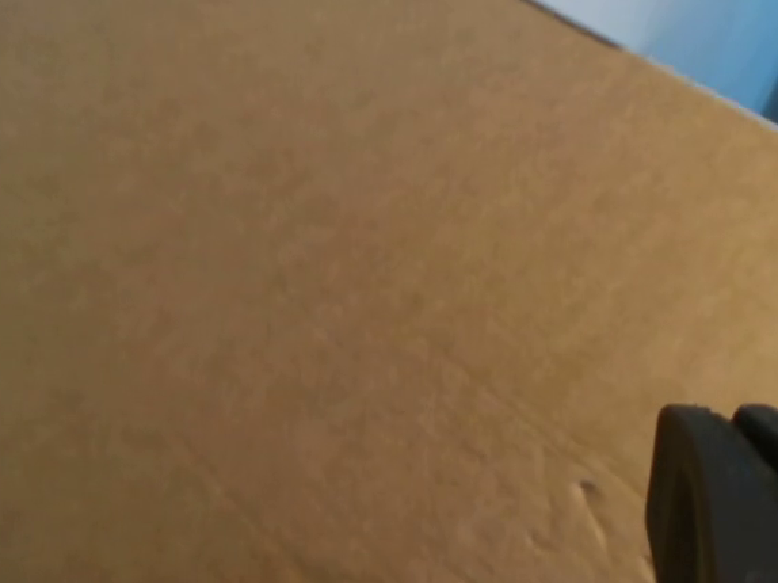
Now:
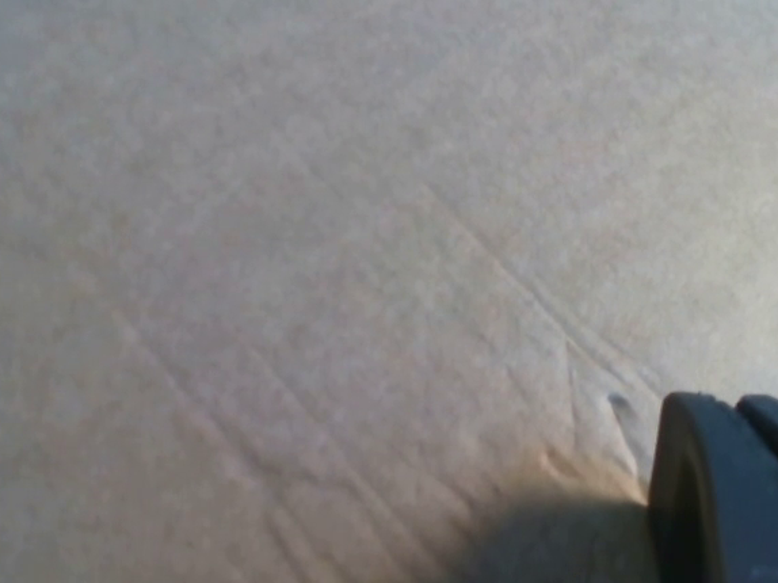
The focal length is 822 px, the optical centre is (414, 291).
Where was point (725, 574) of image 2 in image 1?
on the gripper
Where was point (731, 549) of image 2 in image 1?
on the gripper
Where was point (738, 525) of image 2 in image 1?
on the gripper
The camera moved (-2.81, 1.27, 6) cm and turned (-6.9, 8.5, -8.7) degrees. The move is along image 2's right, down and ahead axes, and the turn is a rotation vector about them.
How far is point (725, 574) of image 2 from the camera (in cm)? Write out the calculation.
Same point in image 1: it moves with the camera, so can't triangulate
Depth by eye ~ 7.2 cm
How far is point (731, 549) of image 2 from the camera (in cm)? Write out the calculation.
Same point in image 1: it moves with the camera, so can't triangulate
Depth by eye ~ 7.7 cm
